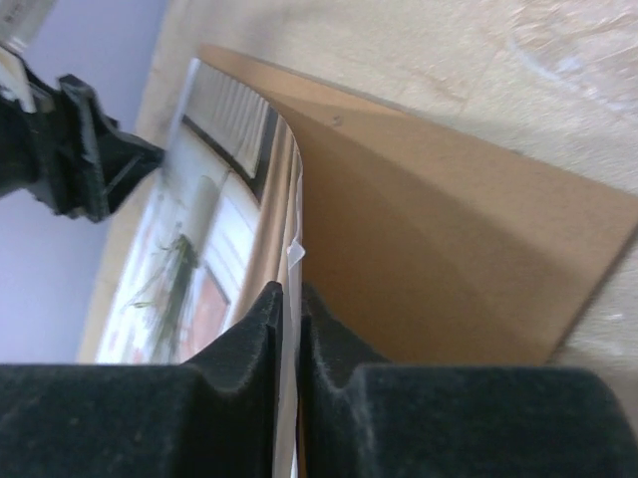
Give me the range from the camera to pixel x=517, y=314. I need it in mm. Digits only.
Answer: 128
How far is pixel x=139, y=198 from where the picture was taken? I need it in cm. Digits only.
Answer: 39.2
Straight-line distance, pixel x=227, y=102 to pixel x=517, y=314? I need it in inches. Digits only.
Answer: 8.6
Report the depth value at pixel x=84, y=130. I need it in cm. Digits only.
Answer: 24.7
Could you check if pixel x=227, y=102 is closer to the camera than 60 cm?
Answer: yep
